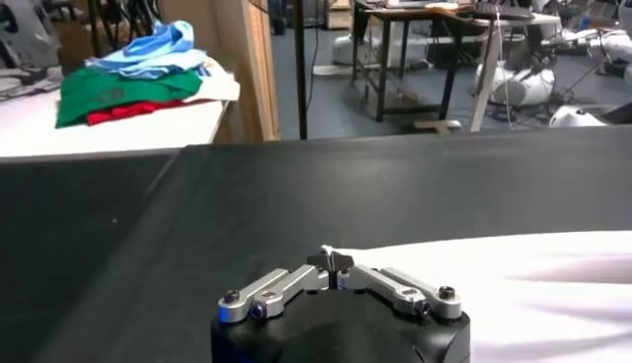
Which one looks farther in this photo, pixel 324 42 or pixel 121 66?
pixel 324 42

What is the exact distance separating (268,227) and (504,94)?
9.137 feet

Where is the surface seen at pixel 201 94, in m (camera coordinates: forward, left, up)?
(0.697, 0.246, 0.191)

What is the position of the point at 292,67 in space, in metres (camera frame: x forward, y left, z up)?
(3.789, 0.274, 1.346)

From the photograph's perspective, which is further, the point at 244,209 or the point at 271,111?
the point at 271,111

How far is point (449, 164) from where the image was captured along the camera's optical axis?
46.5cm

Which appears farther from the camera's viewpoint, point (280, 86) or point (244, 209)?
point (280, 86)

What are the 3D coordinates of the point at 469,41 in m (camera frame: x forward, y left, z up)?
(3.612, -1.721, 1.580)

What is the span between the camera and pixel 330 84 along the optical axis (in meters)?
3.27

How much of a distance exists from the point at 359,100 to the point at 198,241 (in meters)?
2.70

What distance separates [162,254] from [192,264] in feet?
0.13

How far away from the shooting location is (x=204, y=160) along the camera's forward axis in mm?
493

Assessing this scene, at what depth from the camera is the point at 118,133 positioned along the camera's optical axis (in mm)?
592

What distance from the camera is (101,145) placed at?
55.5 cm

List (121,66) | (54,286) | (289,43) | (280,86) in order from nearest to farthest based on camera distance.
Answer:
(54,286)
(121,66)
(280,86)
(289,43)

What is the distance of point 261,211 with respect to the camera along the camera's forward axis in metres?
0.39

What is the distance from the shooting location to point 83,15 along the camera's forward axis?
336.1 centimetres

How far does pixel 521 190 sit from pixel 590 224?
0.251 feet

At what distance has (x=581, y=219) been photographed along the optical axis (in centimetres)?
36.4

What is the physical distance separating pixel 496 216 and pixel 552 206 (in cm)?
7.5

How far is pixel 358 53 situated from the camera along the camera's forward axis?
12.051 feet

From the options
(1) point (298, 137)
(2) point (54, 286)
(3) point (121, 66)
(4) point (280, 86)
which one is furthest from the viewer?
(4) point (280, 86)

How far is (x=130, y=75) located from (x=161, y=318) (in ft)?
1.89
